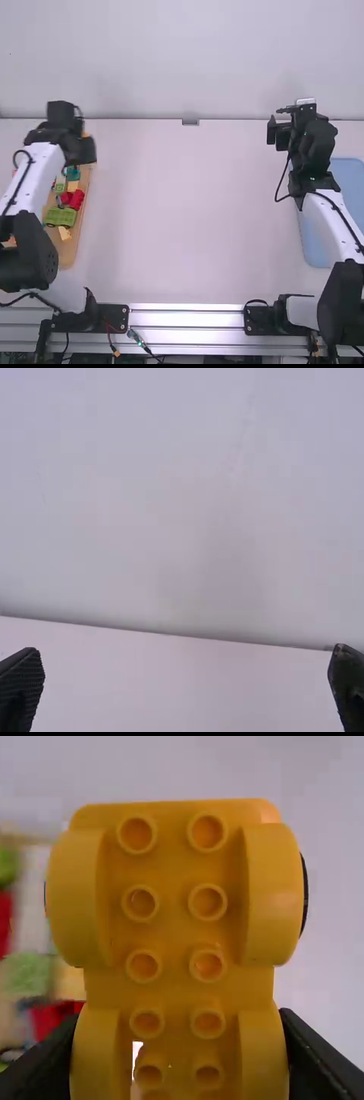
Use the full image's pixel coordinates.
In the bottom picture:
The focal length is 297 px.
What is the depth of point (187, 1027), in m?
0.082
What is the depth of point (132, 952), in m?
0.076
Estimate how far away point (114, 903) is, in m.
0.076
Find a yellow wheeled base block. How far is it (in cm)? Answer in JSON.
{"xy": [175, 941], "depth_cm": 7.7}
